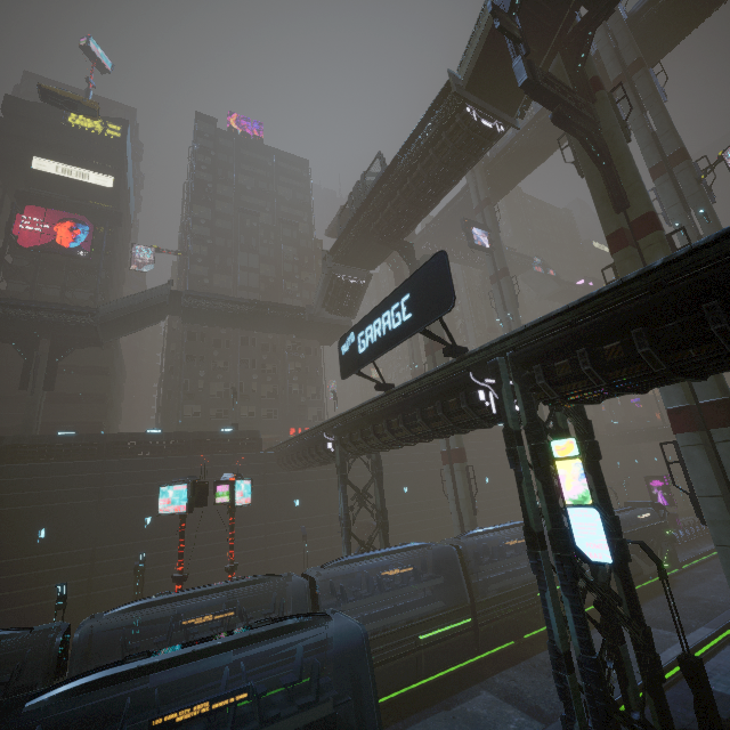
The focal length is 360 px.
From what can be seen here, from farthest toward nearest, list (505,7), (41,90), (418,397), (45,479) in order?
(41,90)
(45,479)
(505,7)
(418,397)

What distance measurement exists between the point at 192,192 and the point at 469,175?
3572 cm

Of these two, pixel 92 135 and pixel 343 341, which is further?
pixel 92 135

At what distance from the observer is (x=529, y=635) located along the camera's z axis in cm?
2109

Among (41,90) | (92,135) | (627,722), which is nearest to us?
(627,722)

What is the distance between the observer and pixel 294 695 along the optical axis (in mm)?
9617

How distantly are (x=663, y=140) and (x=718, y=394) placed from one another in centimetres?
2194

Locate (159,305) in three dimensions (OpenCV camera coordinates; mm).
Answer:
(-19354, -5629, 34312)

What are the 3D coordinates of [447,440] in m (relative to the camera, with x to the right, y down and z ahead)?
(6.41, 5.88, 28.30)

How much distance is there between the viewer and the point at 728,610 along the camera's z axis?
20.5 metres

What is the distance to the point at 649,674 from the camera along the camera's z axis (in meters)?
10.1

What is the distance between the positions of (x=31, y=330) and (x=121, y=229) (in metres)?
24.5

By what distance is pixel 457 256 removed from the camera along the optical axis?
2238 inches

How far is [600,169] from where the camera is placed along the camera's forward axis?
18859 millimetres

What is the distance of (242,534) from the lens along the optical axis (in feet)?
99.3

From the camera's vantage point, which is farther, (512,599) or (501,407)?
(512,599)

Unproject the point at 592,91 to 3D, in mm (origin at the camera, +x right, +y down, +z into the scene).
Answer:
(12069, -14489, 19359)

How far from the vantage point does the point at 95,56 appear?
4975 centimetres

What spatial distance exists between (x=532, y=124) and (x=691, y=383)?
34220 millimetres

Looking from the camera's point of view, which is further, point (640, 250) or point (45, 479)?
point (45, 479)

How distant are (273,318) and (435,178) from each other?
21983 millimetres

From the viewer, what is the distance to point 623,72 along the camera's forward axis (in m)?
28.8

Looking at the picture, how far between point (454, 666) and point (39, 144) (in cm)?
6413
